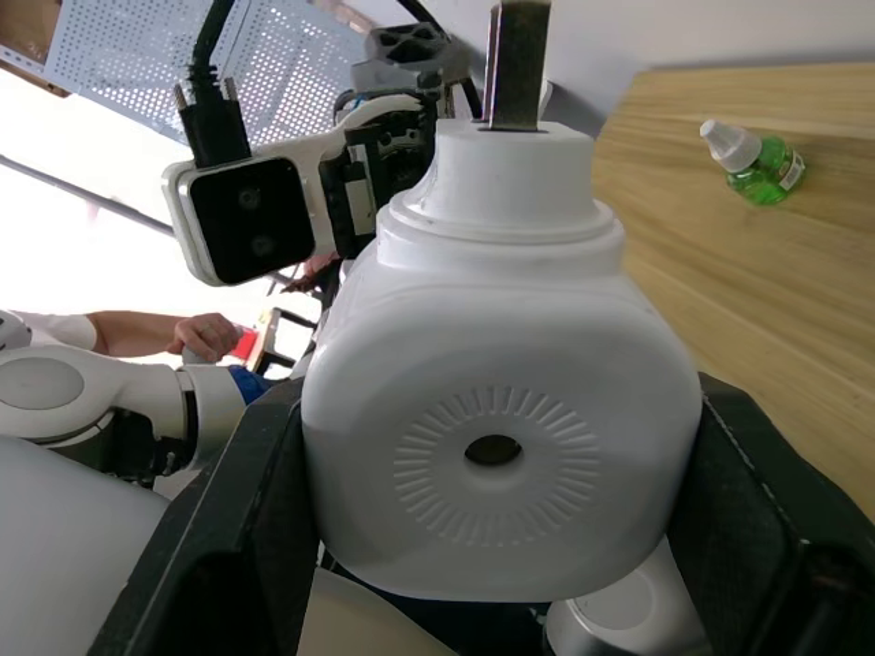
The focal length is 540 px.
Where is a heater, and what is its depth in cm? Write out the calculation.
Location: (496, 436)
Endpoints: (313, 356), (693, 367)
Size in the image = √((693 - 313)² + (367 - 356)²) = 380 px
Real size ≈ 5.1 cm
Distance = focal length × real size / size in the image = 540 × 5.1 / 380 = 7.2 cm
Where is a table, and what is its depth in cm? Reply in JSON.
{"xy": [766, 301], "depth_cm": 37.6}
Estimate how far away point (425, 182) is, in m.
0.083
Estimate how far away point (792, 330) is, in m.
0.349
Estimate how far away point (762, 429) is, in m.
0.070
